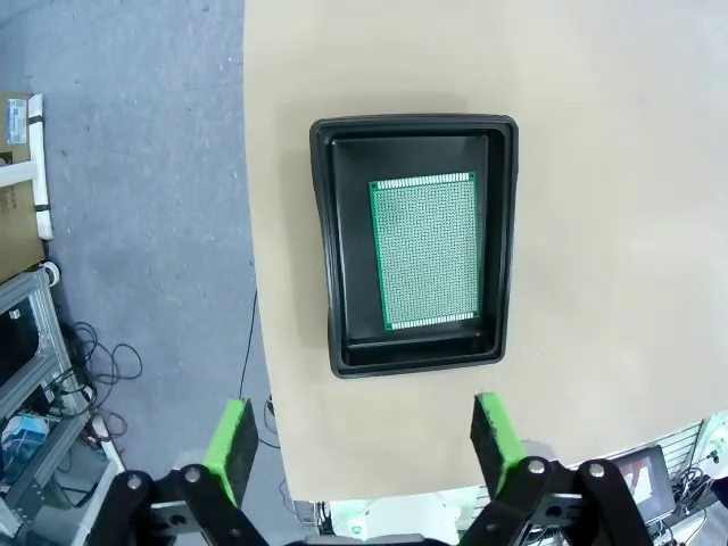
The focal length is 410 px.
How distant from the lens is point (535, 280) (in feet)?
1.077

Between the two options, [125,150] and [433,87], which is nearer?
[433,87]

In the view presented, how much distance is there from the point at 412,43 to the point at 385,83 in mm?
37

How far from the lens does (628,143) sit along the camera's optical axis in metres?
0.293

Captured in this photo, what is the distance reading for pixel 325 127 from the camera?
24.4cm

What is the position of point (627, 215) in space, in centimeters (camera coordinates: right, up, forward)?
(23.9, 5.6, 31.5)

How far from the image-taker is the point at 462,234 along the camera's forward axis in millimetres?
305

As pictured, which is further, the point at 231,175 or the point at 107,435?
the point at 107,435

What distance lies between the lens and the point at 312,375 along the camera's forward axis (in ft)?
1.120

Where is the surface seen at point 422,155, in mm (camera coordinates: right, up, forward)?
(42, 88, 282)

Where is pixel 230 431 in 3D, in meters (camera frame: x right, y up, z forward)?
(-0.043, -0.049, 0.120)

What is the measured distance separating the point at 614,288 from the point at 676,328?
0.416 feet

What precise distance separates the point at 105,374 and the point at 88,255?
0.472 m

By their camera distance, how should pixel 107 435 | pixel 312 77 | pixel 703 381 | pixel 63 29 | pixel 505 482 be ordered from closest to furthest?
pixel 505 482
pixel 312 77
pixel 703 381
pixel 63 29
pixel 107 435

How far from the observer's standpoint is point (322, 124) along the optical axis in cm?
24.2

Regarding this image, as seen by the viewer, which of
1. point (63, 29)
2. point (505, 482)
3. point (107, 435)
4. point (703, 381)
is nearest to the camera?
point (505, 482)

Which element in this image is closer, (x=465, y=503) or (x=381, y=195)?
(x=381, y=195)

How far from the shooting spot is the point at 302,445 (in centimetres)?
36.7

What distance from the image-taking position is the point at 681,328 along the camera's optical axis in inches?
14.45

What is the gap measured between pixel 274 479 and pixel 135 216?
1141 millimetres

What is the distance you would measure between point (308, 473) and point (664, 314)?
0.414 meters

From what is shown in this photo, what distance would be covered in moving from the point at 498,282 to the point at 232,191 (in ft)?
3.241

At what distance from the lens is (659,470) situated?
593mm
